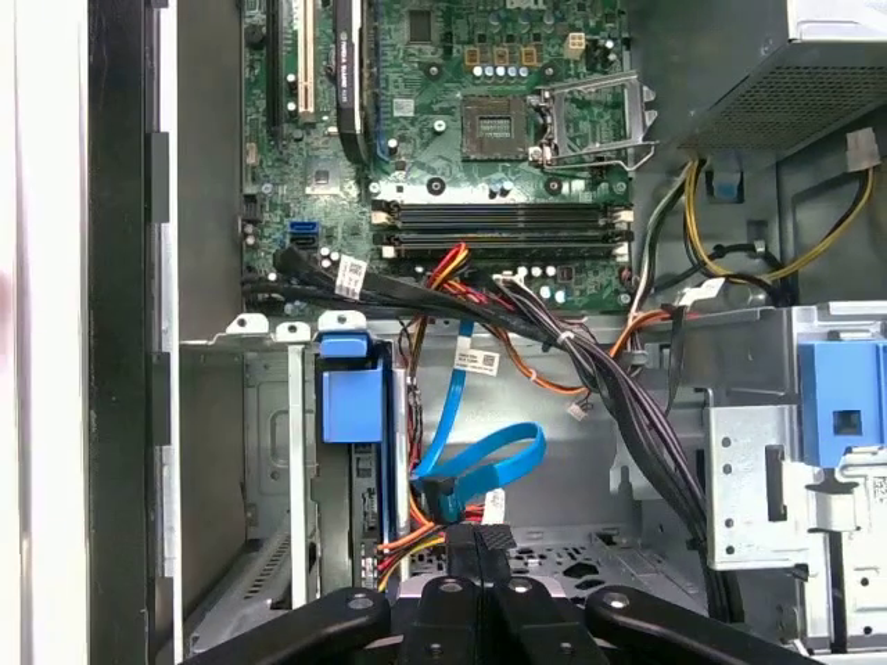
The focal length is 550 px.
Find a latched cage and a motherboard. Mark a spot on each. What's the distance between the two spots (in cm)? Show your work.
Latched cage: pixel (817, 456), depth ≈ 19.7 cm
Motherboard: pixel (459, 137), depth ≈ 34.9 cm
Offset in the image plane ≈ 21.1 cm
Depth offset = 34.9 − 19.7 = 15.2 cm
Distance = √(offset in the image plane² + depth offset²) = √(21.1² + 15.2²) = 26.0 cm
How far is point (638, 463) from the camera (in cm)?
24.1
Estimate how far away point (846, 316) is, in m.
0.202
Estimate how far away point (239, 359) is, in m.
0.339
